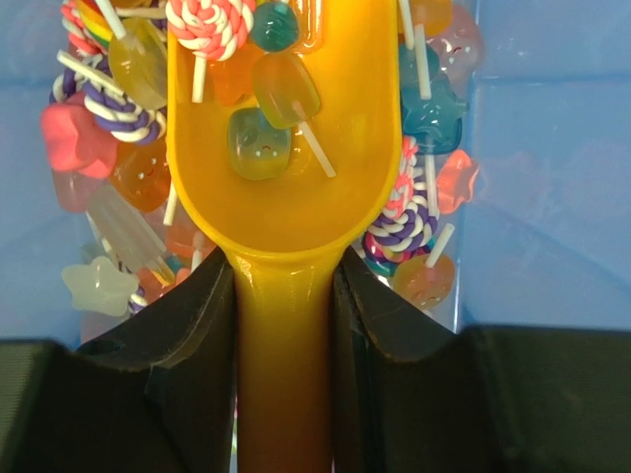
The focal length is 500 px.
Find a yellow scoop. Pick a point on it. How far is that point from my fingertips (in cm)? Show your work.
Where the fingertips would meet: at (280, 249), depth ~ 14.9 cm
Yellow scoop: at (283, 222), depth ~ 12.1 cm
Forward = object depth - fingertip depth = 12.1 - 14.9 = -2.8 cm
Right of the fingertips ~ 0.1 cm
Down from the fingertips ~ -1.0 cm
Straight-line distance = sqrt(forward**2 + right**2 + down**2) = sqrt((-2.8)**2 + 0.1**2 + (-1.0)**2) = 3.0 cm
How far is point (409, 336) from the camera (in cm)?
7.6
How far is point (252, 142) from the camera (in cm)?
13.7
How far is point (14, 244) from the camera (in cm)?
22.2
